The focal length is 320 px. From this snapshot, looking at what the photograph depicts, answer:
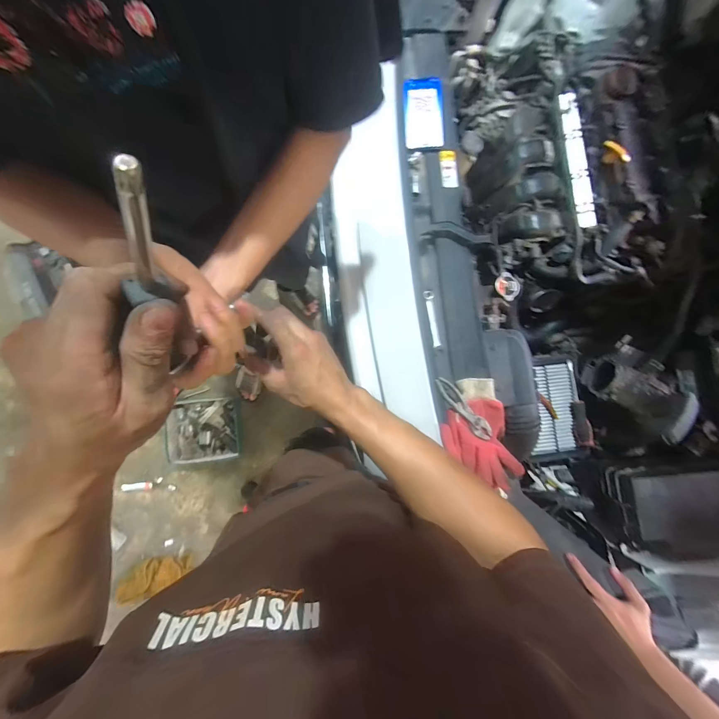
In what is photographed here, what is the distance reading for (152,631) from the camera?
18.2cm

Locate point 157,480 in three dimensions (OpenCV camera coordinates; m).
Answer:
(-0.820, 0.490, 1.316)

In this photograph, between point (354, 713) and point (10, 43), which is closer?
point (354, 713)

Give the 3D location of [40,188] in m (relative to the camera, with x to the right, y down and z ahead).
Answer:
(-0.309, -0.166, 0.313)

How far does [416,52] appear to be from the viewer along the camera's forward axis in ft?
2.18

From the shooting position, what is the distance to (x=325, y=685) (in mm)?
157

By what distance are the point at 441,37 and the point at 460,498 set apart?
0.92m

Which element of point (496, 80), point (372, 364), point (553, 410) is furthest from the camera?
point (496, 80)

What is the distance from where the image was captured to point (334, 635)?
180mm

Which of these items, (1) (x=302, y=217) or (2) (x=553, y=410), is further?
(2) (x=553, y=410)

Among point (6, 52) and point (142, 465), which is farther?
point (142, 465)

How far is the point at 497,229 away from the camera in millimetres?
755

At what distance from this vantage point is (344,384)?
1.264 feet

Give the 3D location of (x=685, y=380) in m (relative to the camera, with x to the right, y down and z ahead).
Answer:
(0.760, 0.049, 0.753)

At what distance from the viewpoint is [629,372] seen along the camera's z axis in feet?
2.23

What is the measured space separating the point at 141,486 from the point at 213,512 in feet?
0.98

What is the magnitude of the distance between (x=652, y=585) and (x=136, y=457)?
1.60m

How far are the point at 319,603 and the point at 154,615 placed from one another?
9.7 centimetres

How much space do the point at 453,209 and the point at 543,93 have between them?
403mm

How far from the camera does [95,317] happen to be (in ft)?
0.49

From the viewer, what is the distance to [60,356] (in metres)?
0.14

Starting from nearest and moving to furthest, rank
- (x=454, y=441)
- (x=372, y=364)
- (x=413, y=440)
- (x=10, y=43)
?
(x=10, y=43) → (x=413, y=440) → (x=454, y=441) → (x=372, y=364)

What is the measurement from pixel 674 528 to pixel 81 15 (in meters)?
1.05
